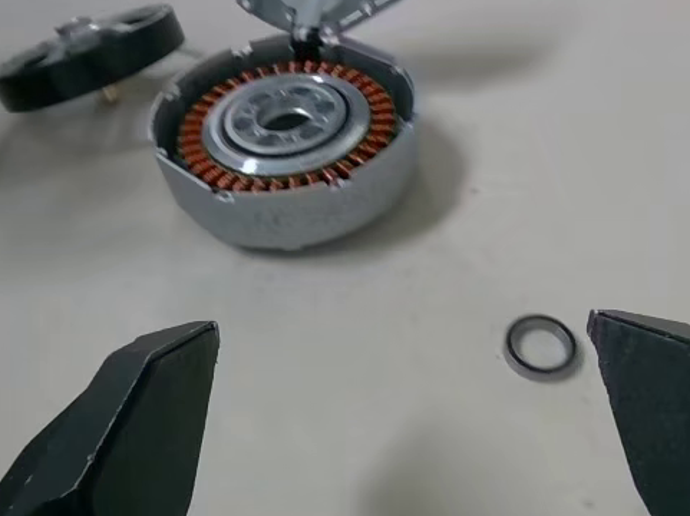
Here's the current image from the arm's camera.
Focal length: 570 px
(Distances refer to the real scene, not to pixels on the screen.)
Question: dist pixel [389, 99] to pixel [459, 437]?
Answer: around 4.8 inches

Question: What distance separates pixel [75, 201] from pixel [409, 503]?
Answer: around 6.8 inches

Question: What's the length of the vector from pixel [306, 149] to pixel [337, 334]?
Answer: around 2.5 inches

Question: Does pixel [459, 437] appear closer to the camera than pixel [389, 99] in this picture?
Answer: yes

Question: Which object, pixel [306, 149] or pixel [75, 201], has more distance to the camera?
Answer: pixel [75, 201]

